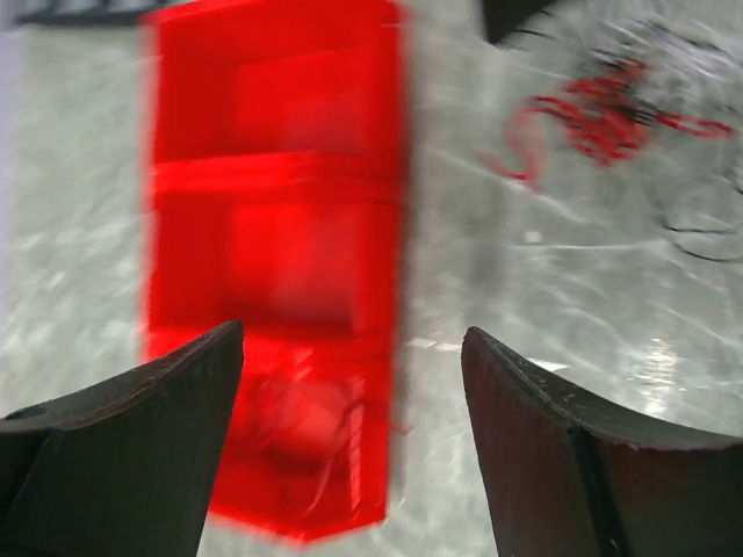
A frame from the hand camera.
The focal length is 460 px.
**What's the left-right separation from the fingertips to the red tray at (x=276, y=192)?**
Just about 62 millimetres left.

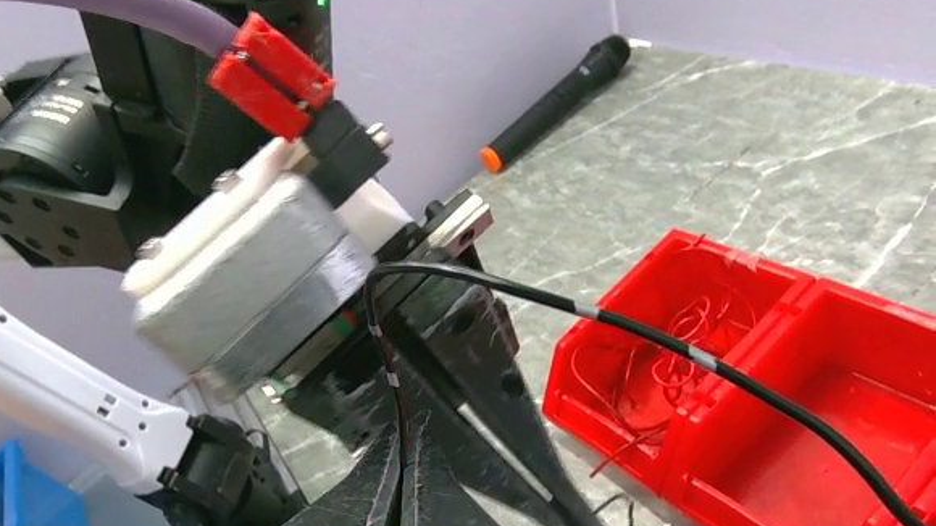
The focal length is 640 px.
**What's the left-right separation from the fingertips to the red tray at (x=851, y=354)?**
Just about 298 millimetres right.

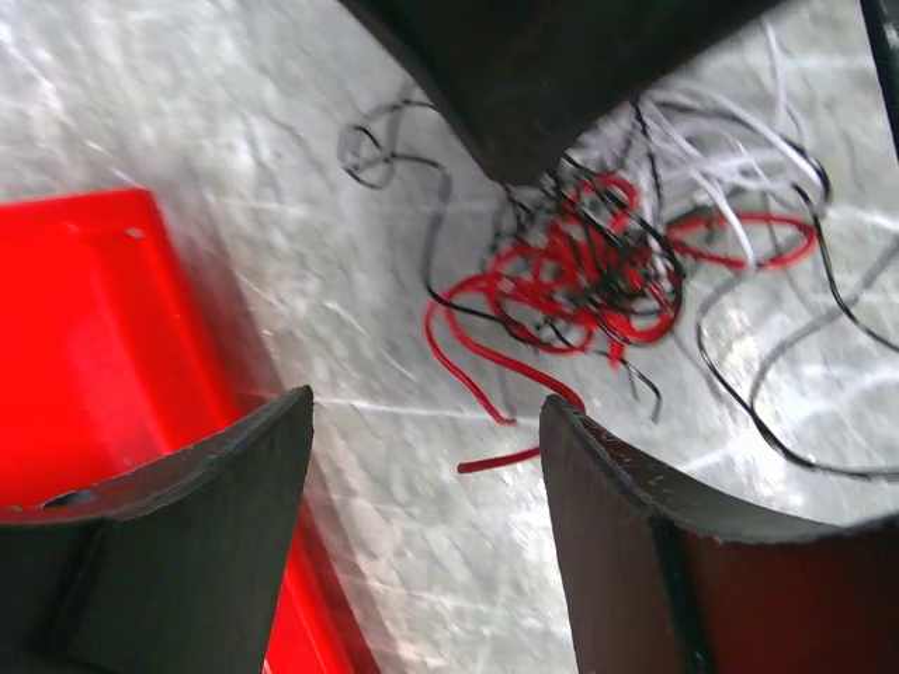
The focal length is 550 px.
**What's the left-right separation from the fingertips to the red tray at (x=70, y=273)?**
Just about 144 millimetres left.

